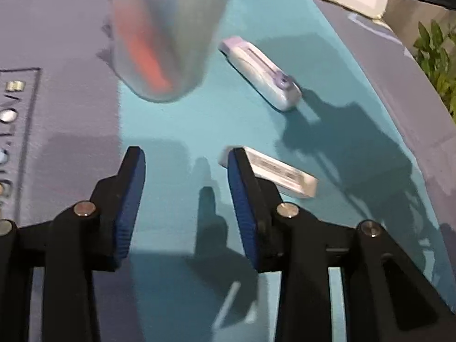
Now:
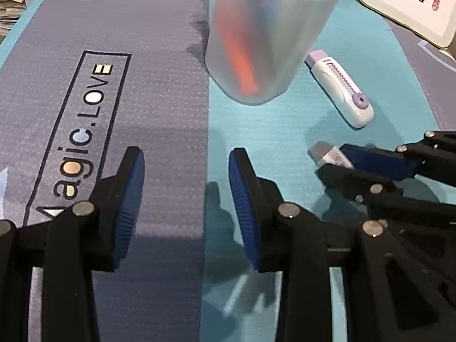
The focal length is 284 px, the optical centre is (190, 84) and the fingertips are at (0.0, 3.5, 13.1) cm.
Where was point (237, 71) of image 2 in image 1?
[144, 70]
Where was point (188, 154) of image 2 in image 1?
[103, 161]
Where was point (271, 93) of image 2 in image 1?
[183, 87]
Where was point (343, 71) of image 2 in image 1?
[262, 54]
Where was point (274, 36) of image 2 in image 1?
[175, 28]
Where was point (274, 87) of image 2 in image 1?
[184, 81]
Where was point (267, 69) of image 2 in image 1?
[173, 63]
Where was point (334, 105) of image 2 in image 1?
[255, 89]
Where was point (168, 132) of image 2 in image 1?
[81, 142]
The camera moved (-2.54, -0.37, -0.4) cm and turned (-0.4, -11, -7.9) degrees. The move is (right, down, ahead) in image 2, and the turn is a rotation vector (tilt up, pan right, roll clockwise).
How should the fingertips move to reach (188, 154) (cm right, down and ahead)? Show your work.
In image 1: (103, 161)
Lens distortion: too large to triangulate
Estimated depth: about 17.3 cm
Right of the camera = (x - centre x) * depth / focal length = (188 - 190) * 17.3 / 284 = -0.1 cm
Down from the camera = (y - centre y) * depth / focal length = (154 - 84) * 17.3 / 284 = 4.3 cm
From the fingertips = (right, down, depth) - fingertips = (-0.1, 4.3, 17.3) - (0.0, 3.5, 13.1) = (-0.1, 0.8, 4.2) cm
Would closing now pinch that exact spot? no
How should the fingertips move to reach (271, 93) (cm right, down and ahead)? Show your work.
In image 1: (183, 87)
Lens distortion: too large to triangulate
Estimated depth: about 20.1 cm
Right of the camera: about 5.9 cm
Down from the camera: about 0.7 cm
From the fingertips = (right, down, depth) - fingertips = (5.9, 0.7, 20.1) - (0.0, 3.5, 13.1) = (5.9, -2.8, 7.0) cm
Would closing now pinch that exact spot? no
